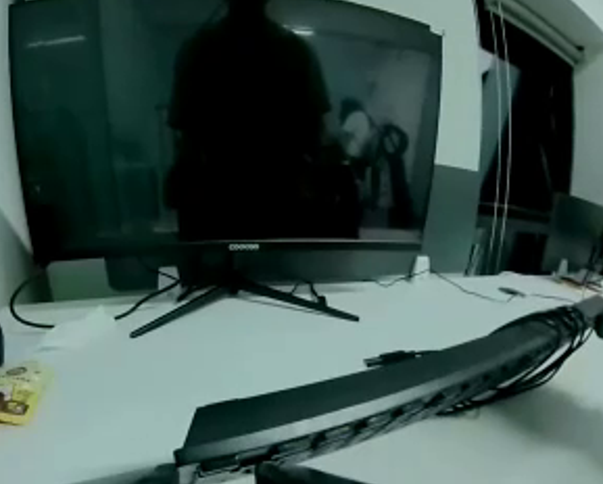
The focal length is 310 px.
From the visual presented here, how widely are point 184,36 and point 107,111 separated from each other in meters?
0.14

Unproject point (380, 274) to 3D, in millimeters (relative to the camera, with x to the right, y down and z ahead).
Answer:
(172, 67, 695)

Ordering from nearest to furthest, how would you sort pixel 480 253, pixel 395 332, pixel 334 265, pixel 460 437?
pixel 460 437
pixel 395 332
pixel 334 265
pixel 480 253

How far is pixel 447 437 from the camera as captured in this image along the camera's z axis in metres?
0.24

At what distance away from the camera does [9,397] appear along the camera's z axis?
0.19 metres

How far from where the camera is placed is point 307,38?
1.361 ft

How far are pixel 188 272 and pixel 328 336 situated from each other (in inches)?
10.69

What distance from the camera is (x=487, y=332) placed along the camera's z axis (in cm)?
47.5

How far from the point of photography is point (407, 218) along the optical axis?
53.7 cm

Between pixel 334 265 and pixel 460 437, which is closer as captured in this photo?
pixel 460 437

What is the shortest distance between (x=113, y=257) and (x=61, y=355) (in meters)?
0.16

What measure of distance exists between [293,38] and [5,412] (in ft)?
1.79

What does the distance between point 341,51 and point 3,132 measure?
0.72 meters

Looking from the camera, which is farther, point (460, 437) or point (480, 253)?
point (480, 253)

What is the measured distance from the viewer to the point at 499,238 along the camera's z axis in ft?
4.06

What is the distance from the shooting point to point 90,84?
0.34 metres

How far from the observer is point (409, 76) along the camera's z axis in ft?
1.56

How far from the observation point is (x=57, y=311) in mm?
430

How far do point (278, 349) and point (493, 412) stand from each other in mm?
246

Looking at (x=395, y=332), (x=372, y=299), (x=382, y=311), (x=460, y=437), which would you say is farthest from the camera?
(x=372, y=299)

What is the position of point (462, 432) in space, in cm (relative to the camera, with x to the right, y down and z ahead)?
(15.2, 16.0, 24.6)

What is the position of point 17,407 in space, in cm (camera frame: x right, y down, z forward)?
(-25.4, 14.5, 18.5)

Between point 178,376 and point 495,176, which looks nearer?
point 178,376
